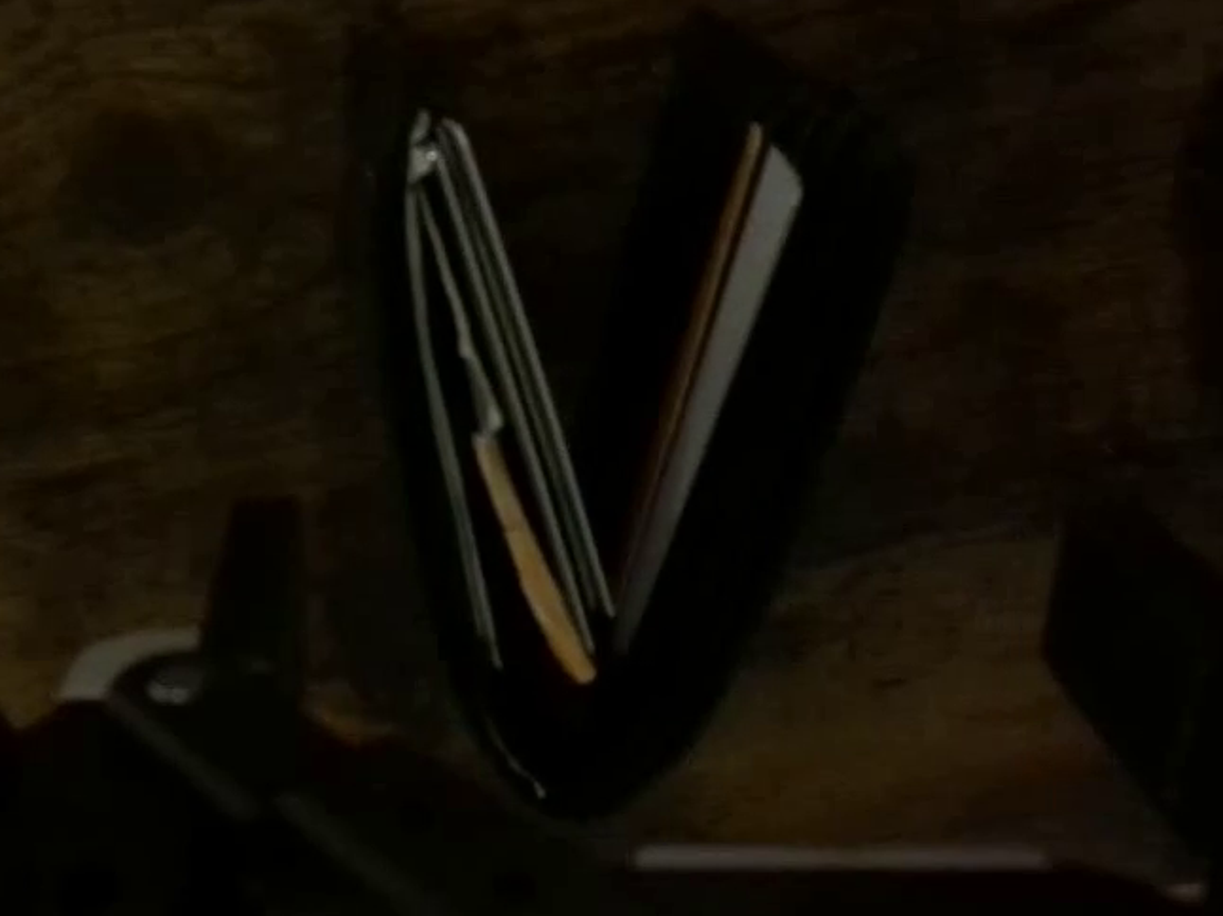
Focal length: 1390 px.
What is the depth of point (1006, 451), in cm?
28.1
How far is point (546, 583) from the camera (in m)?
0.203
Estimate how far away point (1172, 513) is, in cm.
28.4
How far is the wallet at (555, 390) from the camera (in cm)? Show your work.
Real span ≈ 6.3 cm
Opposite edges: (383, 333), (814, 476)
Span in pixels = √((814 - 383)² + (476 - 333)²) = 454 px
Distance from the camera = focal length × real span / span in pixels = 1390 × 6.3 / 454 = 19.3 cm
